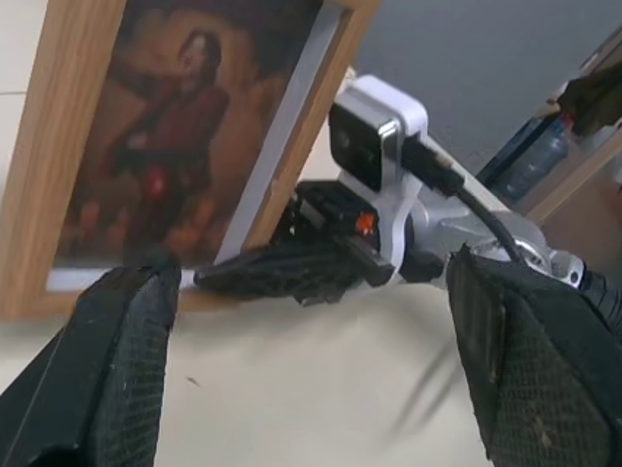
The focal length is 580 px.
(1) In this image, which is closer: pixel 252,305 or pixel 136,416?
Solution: pixel 136,416
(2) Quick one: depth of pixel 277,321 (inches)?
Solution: 12.7
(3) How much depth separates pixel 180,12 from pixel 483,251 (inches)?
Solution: 6.1
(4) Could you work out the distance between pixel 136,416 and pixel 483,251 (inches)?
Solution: 11.5
